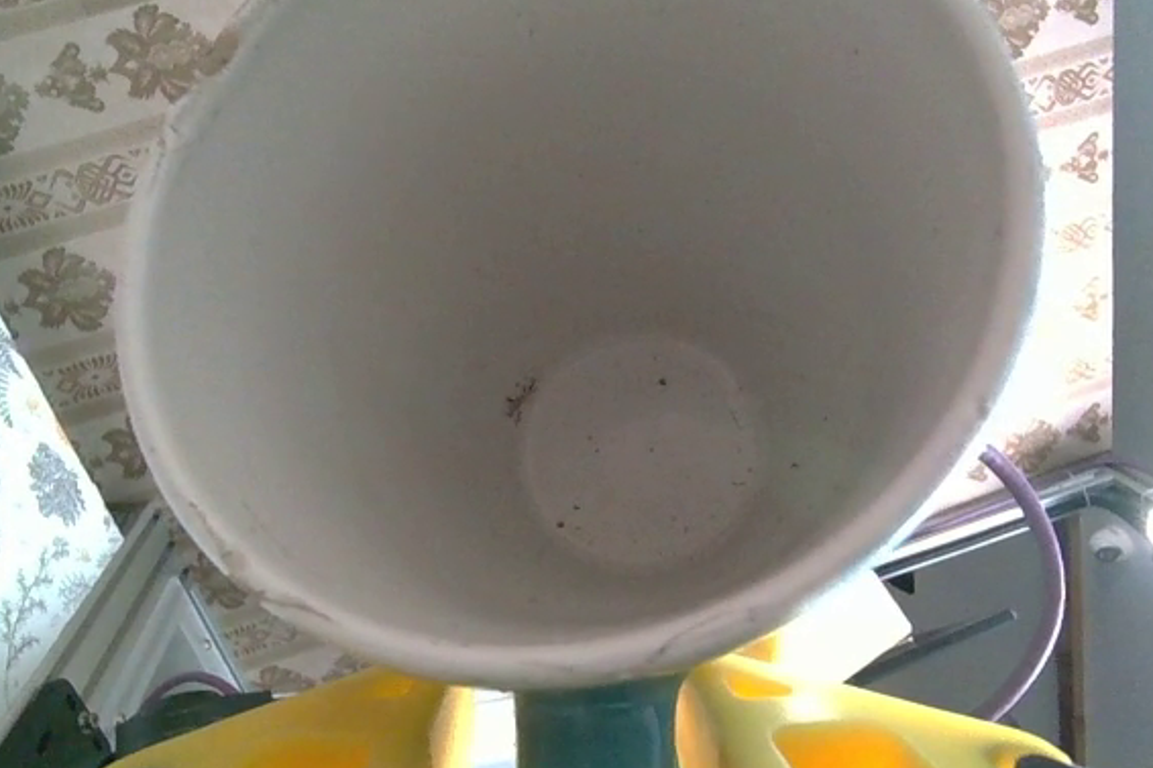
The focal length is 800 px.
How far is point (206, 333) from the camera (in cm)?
8.3
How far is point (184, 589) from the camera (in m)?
0.695
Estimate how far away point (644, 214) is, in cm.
11.4
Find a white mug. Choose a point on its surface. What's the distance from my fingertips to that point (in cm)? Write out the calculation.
Where the fingertips would meet: pixel (586, 678), depth ≈ 9.4 cm
White mug: pixel (606, 225), depth ≈ 11.6 cm
Forward = object depth - fingertip depth = 11.6 - 9.4 = 2.2 cm
Right of the fingertips ≈ 0.3 cm
Down from the fingertips ≈ -5.8 cm
Total distance = √(forward² + right² + down²) = √(2.2² + 0.3² + (-5.8)²) = 6.2 cm
